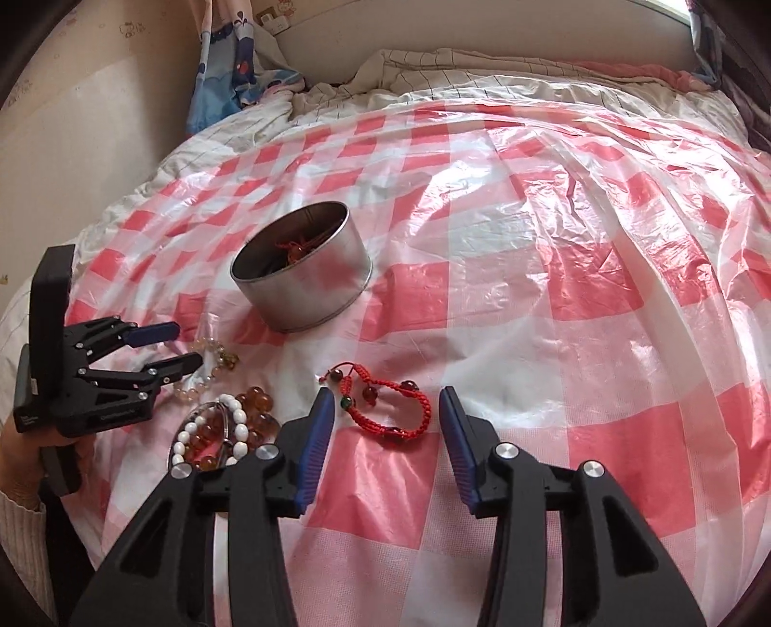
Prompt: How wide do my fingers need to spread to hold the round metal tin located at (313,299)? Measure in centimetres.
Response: roughly 8.8 cm

